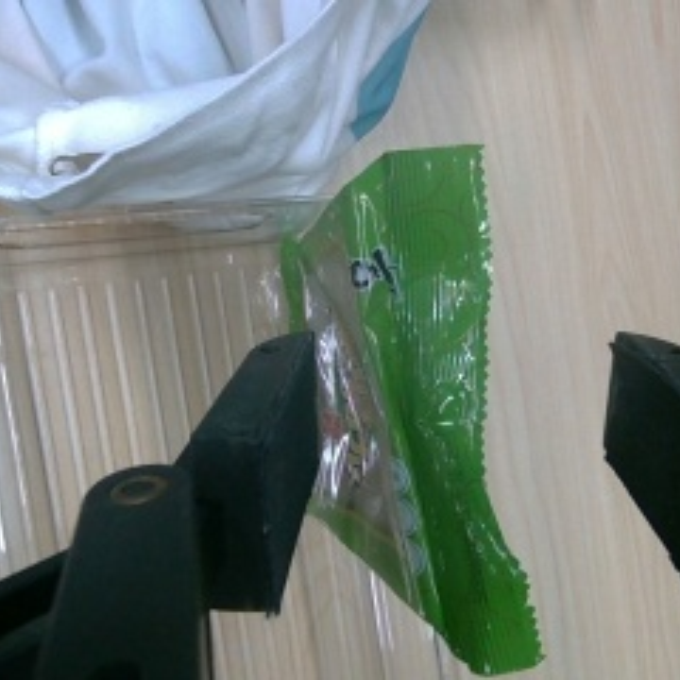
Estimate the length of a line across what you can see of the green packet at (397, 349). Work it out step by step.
Actual size ≈ 10.5 cm
Endpoints: (374, 163), (431, 624)
Size in the image = √((431 - 374)² + (624 - 163)²) = 465 px
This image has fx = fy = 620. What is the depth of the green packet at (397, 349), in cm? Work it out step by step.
Depth = focal length × actual size / size in the image = 620 × 10.5 / 465 = 14.0 cm
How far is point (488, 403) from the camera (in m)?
0.301
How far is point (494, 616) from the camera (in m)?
0.130
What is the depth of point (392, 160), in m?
0.134
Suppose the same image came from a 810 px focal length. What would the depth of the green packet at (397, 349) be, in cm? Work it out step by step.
Depth = focal length × actual size / size in the image = 810 × 10.5 / 465 = 18.3 cm
